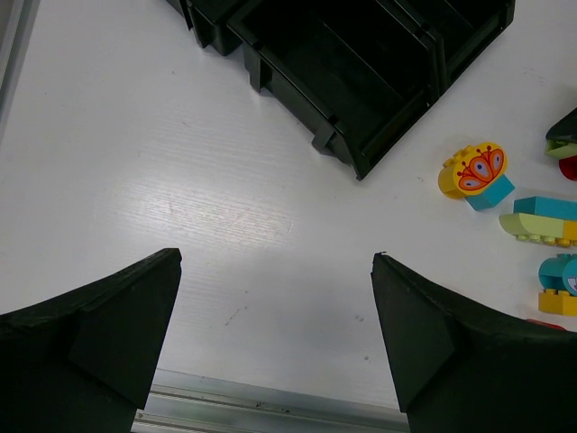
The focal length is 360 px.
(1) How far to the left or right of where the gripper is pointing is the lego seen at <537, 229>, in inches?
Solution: 10.0 inches to the right
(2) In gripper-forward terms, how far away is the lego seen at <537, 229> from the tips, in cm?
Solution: 13.5 centimeters
